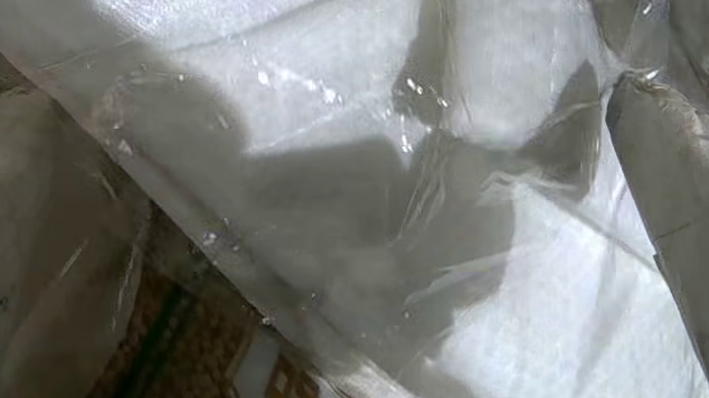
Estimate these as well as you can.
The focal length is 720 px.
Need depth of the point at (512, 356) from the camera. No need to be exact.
Its depth is about 18 cm.
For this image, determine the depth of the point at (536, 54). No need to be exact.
15 cm, roughly.
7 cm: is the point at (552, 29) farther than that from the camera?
yes
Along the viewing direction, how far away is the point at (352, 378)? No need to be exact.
Roughly 16 cm.
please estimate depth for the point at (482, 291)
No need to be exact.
Close to 17 cm.
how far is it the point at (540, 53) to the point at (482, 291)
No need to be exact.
Around 5 cm.
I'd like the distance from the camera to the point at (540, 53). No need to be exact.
Maybe 15 cm.
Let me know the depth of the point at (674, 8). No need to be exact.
Its depth is about 17 cm.
